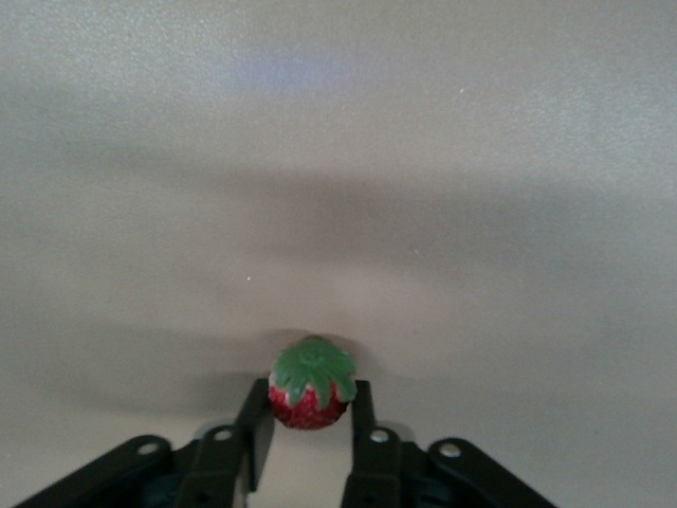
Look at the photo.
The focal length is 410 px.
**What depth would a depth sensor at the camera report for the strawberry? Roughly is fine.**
From the lens, the strawberry is about 14 centimetres away.

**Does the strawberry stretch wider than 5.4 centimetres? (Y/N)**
N.

